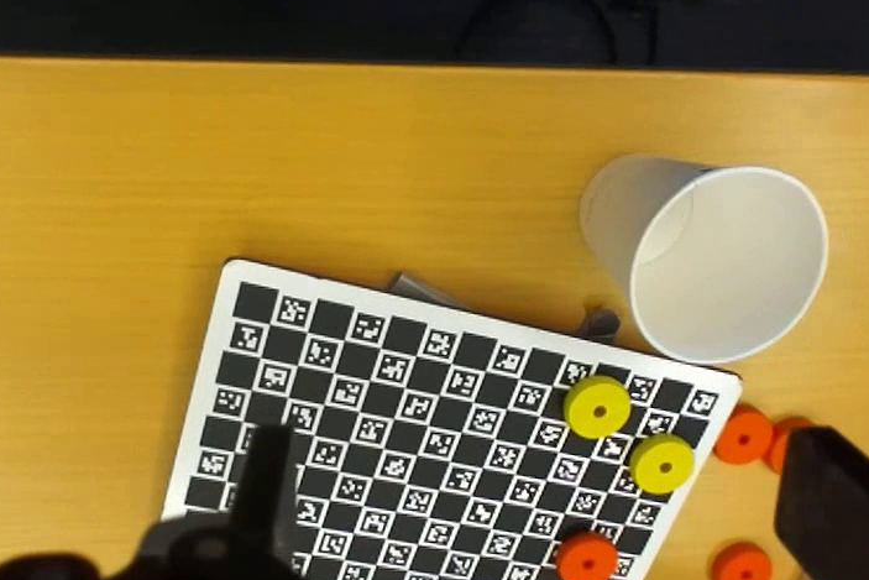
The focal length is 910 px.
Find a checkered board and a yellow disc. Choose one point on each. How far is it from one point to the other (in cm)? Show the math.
Checkered board: pixel (446, 470), depth ≈ 51.8 cm
Yellow disc: pixel (595, 398), depth ≈ 49.5 cm
Difference across the image ≈ 9.0 cm
Depth difference = 51.8 - 49.5 = 2.3 cm
Straight-line distance = sqrt(difference across the image^2 + depth difference^2) = sqrt(9.0^2 + 2.3^2) = 9.3 cm
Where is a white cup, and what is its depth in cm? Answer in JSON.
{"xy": [705, 235], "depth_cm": 47.7}
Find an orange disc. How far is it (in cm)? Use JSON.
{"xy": [743, 445], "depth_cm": 54.0}
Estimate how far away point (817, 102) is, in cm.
47.5
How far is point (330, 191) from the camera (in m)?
0.467
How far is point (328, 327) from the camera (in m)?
0.474
